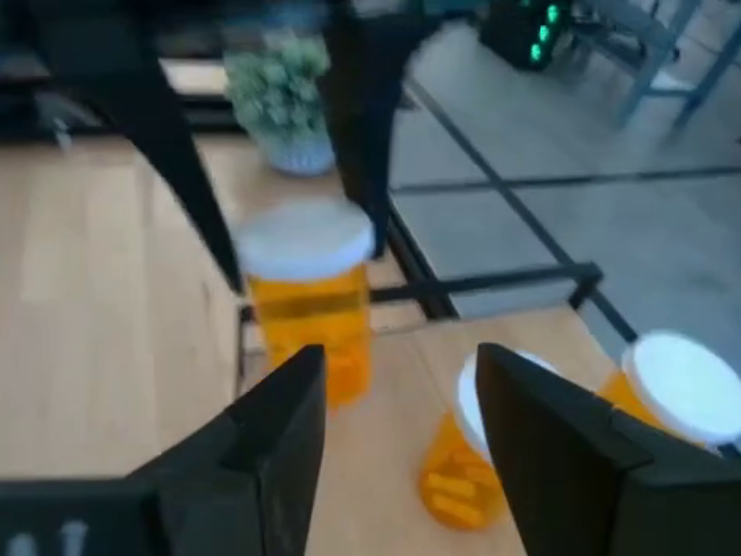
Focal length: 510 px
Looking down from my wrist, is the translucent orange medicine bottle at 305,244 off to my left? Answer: Yep
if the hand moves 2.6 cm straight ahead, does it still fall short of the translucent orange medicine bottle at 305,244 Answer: Yep
